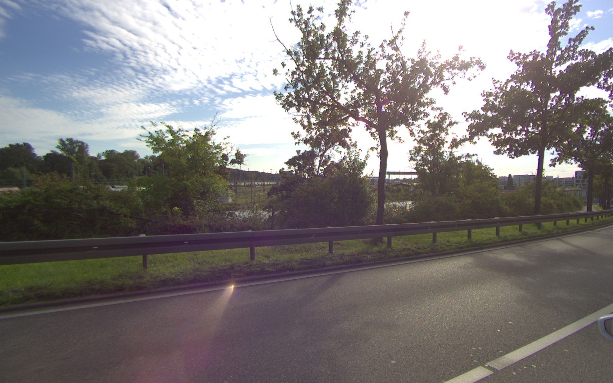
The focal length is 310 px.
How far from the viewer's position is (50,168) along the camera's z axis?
9359mm

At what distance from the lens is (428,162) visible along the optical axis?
21288mm

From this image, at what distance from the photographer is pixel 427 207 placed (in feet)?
50.9

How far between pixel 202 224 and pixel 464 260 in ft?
24.3

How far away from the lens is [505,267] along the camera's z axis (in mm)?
6856

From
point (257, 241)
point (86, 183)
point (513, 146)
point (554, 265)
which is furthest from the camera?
point (513, 146)

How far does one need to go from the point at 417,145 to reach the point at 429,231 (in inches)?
508

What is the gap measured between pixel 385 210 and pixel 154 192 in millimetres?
9608

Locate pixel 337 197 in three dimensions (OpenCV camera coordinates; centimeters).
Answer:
(110, 14, 1226)

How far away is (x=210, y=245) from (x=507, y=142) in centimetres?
1523

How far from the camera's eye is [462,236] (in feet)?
35.3

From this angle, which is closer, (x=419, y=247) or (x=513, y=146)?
(x=419, y=247)

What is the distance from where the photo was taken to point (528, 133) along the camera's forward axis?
1683 cm

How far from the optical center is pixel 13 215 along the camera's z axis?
7.73 metres

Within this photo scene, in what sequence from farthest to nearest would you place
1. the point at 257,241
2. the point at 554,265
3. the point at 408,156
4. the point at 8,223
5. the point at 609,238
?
1. the point at 408,156
2. the point at 609,238
3. the point at 8,223
4. the point at 554,265
5. the point at 257,241

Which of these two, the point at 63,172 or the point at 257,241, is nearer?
the point at 257,241

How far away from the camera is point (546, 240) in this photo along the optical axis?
11.0m

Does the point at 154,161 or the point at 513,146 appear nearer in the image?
the point at 154,161

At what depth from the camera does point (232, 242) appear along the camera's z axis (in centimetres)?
590

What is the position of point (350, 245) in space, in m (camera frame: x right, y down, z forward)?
(1.09, 1.32, 8.26)

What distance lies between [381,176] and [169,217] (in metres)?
6.65

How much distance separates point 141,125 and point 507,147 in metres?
15.9

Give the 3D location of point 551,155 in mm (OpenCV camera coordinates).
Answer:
(18063, -2710, 23367)
